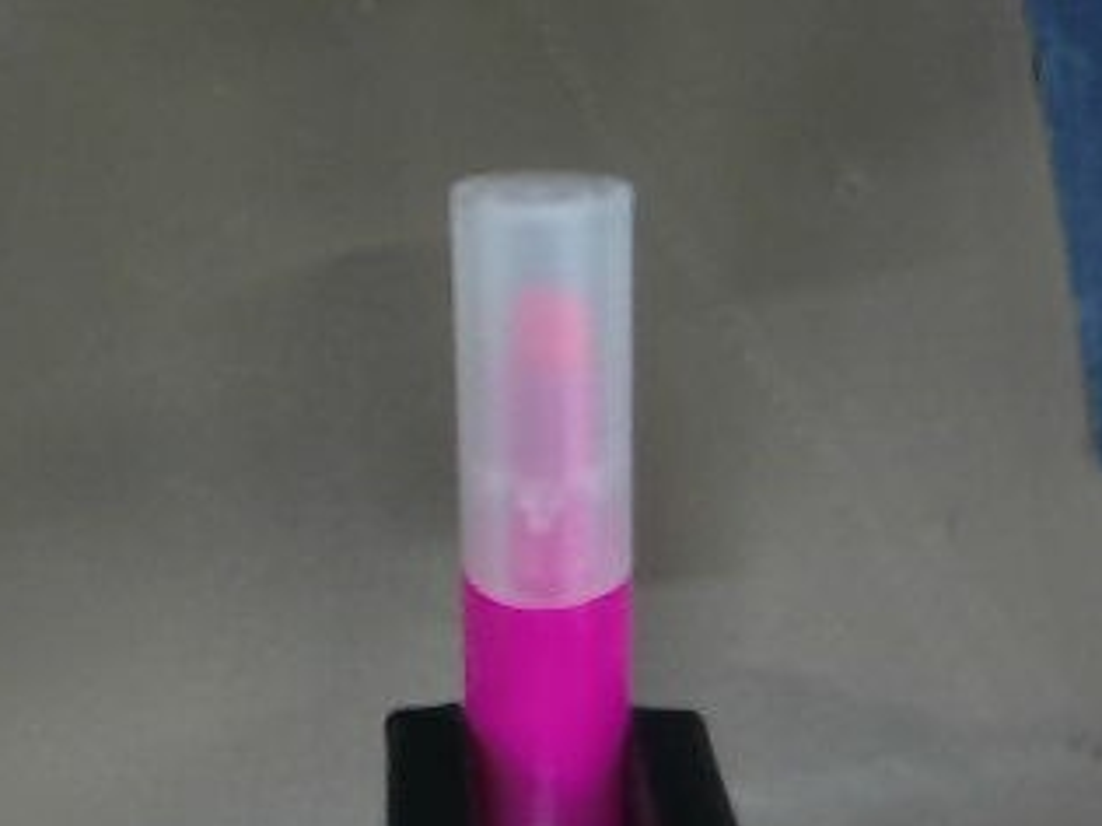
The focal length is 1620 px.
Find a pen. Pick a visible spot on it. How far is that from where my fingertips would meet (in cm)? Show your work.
Where the fingertips would meet: at (544, 809), depth ≈ 16.0 cm
Pen: at (544, 239), depth ≈ 13.9 cm
Ahead = object depth - fingertip depth = 13.9 - 16.0 = -2.1 cm
Right of the fingertips ≈ -0.2 cm
Down from the fingertips ≈ -5.6 cm
Straight-line distance = sqrt(ahead^2 + right^2 + down^2) = sqrt((-2.1)^2 + (-0.2)^2 + (-5.6)^2) = 6.0 cm
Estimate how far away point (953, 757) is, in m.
0.17
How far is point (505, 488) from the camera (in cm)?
14.2
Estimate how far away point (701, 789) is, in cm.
13.7
